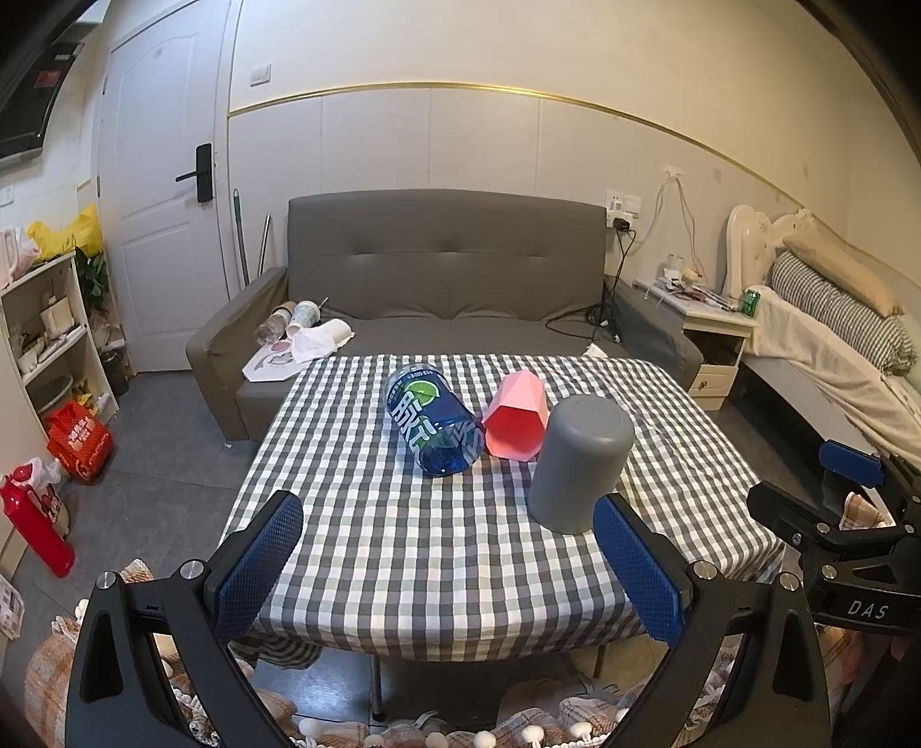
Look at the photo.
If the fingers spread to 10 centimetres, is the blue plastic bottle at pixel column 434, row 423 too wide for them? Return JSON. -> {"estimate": false}
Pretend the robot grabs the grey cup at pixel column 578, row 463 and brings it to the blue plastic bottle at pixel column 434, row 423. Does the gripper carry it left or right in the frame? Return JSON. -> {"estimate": "left"}
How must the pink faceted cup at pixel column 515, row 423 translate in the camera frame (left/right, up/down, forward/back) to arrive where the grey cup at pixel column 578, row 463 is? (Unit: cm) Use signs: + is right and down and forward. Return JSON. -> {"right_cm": 2.7, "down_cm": 2.1, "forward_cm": -9.9}
